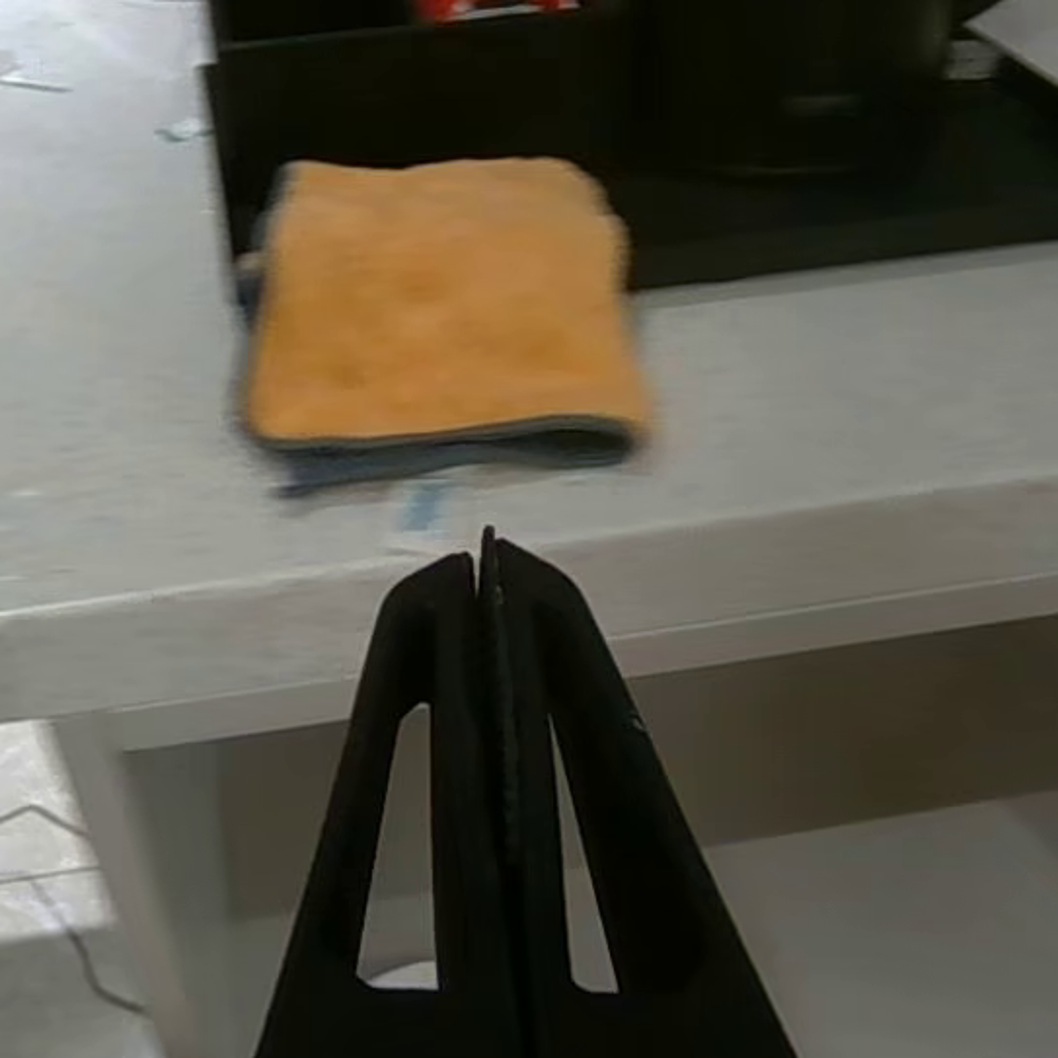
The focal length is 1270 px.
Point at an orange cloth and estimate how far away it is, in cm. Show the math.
Pixel: (445, 330)
Opposite edges: (264, 303), (623, 299)
Apparent size = sqrt((623 - 264)^2 + (303 - 299)^2) = 359 px
True size: about 11.4 cm
Depth = focal length * true size / apparent size = 1270 * 11.4 / 359 = 40.3 cm
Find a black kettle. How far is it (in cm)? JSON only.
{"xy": [792, 24], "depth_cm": 45.8}
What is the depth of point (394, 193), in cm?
43.6
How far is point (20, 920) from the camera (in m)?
1.268
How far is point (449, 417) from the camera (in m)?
0.369
